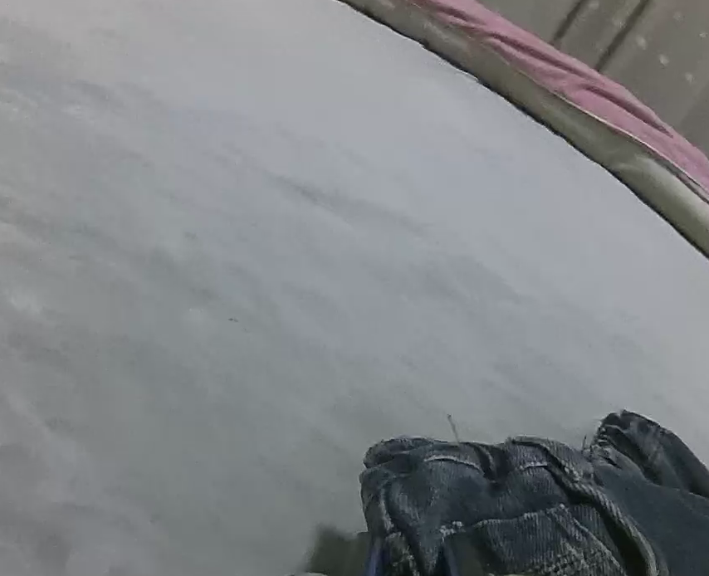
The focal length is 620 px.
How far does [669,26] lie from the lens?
1.967 m

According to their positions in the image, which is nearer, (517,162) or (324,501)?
(324,501)

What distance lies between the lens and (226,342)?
276 millimetres

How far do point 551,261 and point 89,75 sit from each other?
1.370 ft

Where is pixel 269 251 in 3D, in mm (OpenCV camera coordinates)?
(-48, -21, 347)

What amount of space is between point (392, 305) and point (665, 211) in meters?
0.771

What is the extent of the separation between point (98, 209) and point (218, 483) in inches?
6.75

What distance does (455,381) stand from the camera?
32.9 centimetres

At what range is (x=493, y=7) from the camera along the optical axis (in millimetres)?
2160

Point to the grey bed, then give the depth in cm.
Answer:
(200, 228), 33.5 cm

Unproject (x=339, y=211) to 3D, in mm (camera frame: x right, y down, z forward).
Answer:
(-11, -52, 419)

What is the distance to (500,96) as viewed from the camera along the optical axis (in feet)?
3.252

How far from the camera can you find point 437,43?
3.312 feet

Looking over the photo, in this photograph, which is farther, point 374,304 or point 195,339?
point 374,304

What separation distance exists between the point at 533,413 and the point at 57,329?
0.836ft

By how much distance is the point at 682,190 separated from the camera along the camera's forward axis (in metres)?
0.921

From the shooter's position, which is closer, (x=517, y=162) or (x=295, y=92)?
(x=295, y=92)

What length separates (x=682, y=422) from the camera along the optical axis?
42.4 cm
